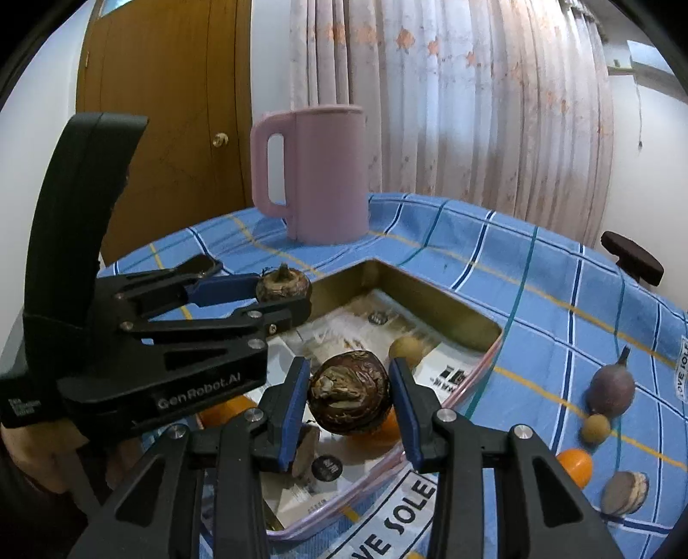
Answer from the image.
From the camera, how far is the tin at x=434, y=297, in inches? Its depth is about 8.4 inches.
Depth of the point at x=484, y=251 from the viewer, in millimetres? Roughly 331 millimetres from the viewpoint.
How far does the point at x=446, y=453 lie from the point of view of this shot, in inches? Depth: 2.4 inches.
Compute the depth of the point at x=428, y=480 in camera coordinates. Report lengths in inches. It's 4.9 inches away.
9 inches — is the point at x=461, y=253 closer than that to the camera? no
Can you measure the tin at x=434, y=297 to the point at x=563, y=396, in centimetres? I get 14.9 centimetres.
